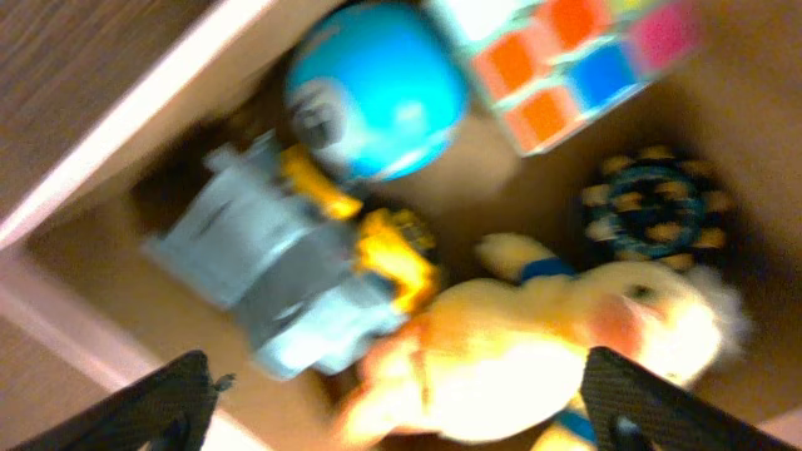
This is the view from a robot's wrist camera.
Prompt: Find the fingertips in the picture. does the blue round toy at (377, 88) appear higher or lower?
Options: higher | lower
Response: higher

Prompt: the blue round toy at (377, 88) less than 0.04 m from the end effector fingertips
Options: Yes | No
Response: No

